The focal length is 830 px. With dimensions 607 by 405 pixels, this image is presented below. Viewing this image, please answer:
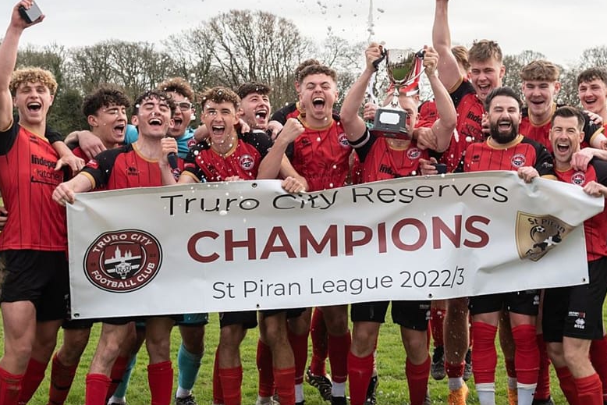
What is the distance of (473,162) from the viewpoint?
6.54 metres

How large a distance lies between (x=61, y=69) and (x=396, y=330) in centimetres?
4582

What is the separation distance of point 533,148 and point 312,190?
1.78 meters

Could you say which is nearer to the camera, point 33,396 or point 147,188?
point 147,188

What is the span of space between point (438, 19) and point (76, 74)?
161ft

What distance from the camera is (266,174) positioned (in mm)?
6461

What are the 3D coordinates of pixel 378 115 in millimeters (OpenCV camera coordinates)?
(581, -675, 6423)

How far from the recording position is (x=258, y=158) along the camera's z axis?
672cm

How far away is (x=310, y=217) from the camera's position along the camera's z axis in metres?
6.44

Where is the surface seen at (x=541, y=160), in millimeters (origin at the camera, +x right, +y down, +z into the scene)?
(1837, -325, 6331)

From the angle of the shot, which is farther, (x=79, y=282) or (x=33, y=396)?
(x=33, y=396)

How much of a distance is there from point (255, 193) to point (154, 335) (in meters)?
1.35

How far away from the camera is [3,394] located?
246 inches

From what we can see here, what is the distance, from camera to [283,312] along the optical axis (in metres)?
6.54

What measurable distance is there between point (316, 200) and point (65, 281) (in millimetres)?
2037

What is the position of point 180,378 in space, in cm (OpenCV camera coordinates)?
(-109, 157, 751)

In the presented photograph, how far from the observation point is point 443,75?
7.25 meters

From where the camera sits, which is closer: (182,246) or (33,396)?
(182,246)

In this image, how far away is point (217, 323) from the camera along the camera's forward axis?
12.0 metres

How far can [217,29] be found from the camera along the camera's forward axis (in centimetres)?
2839

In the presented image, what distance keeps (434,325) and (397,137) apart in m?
2.82
